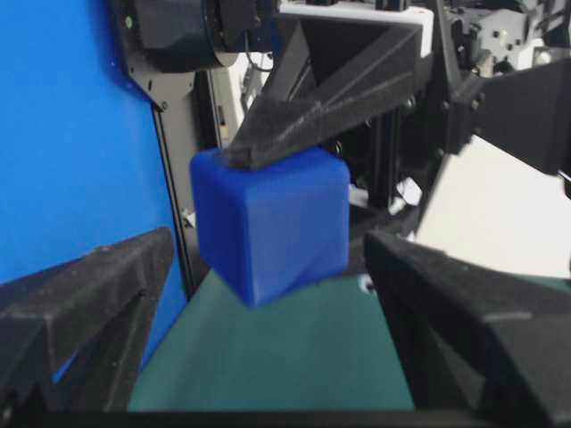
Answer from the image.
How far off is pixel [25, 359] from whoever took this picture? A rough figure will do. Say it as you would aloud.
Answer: Eighty-one millimetres.
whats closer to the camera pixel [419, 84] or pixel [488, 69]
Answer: Pixel [419, 84].
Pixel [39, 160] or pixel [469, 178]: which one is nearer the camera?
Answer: Pixel [39, 160].
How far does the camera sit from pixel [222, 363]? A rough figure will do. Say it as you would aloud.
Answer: Six hundred eighty-six millimetres.
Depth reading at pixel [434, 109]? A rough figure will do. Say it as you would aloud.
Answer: Two hundred sixty-four millimetres.
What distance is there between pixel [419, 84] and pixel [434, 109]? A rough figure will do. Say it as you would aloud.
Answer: Forty millimetres.
